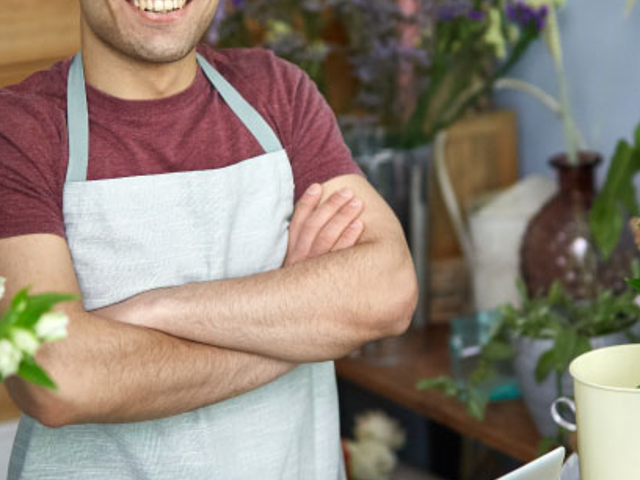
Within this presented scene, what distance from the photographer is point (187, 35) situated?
63.2 inches

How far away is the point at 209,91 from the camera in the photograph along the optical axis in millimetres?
1746

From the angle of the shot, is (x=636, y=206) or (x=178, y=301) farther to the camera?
(x=636, y=206)

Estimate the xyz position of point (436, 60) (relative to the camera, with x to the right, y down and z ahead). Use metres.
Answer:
(0.23, -0.35, 2.63)

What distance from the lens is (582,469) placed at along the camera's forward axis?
4.30 feet

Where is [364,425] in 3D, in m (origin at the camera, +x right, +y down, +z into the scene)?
(0.09, 0.38, 2.80)

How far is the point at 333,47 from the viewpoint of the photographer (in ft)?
8.83

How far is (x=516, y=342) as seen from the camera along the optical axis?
2176 millimetres

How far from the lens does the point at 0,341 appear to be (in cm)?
92

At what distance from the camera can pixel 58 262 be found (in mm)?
1515

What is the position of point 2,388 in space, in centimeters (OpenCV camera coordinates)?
(-61, 28, 263)

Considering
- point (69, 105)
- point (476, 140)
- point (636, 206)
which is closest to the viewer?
point (69, 105)

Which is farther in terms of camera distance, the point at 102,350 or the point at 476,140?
the point at 476,140

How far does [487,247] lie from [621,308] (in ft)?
1.74

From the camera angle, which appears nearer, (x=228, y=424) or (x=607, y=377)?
(x=607, y=377)

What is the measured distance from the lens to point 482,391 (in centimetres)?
231

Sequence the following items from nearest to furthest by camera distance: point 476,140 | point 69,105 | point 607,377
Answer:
point 607,377, point 69,105, point 476,140

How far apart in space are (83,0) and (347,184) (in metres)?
0.40

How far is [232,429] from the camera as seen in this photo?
1.67m

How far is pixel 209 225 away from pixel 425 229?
1.02 m

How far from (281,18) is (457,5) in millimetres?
345

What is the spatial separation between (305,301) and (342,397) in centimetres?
145

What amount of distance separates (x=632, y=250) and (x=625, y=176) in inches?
8.0
